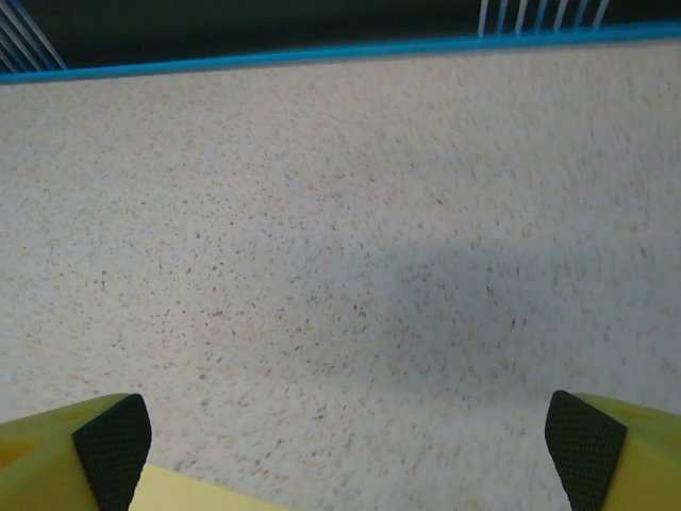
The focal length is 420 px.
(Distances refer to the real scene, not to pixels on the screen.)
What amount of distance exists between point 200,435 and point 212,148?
0.249m

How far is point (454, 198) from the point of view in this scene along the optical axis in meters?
0.312

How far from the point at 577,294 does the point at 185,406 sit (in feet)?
0.833

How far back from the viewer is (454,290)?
273 mm

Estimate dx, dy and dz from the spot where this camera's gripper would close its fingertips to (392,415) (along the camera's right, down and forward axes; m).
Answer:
(0.027, 0.054, 0.144)

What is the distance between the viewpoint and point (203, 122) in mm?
402

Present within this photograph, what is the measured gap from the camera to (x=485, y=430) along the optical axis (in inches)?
8.91

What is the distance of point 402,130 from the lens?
357mm

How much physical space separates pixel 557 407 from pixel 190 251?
0.285 m

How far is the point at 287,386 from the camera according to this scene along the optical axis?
0.834 ft

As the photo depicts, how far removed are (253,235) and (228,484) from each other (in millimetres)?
169

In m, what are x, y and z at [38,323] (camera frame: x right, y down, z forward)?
(-0.224, 0.047, 0.305)

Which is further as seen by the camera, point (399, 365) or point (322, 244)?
point (322, 244)

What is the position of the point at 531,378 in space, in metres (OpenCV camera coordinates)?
(0.109, 0.068, 0.237)

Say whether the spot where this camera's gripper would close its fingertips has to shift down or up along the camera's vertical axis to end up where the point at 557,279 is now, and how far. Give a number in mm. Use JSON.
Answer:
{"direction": "up", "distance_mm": 22}

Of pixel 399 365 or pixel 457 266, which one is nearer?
pixel 399 365

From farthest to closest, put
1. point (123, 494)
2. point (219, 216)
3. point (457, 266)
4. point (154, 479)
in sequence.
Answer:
point (219, 216), point (457, 266), point (154, 479), point (123, 494)

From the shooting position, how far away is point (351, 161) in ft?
1.137

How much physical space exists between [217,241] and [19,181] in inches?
9.17

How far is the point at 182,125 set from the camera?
404mm

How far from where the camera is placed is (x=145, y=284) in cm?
30.9

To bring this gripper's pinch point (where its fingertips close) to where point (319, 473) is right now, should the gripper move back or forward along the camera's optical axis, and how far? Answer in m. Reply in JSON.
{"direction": "forward", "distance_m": 0.134}

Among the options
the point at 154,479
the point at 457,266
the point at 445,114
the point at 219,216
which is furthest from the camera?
the point at 445,114

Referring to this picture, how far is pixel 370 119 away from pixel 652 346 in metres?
0.268

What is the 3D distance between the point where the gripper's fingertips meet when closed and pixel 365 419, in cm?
15.6

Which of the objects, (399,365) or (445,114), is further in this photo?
(445,114)

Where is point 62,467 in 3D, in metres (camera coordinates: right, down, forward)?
(-0.045, 0.033, 0.066)
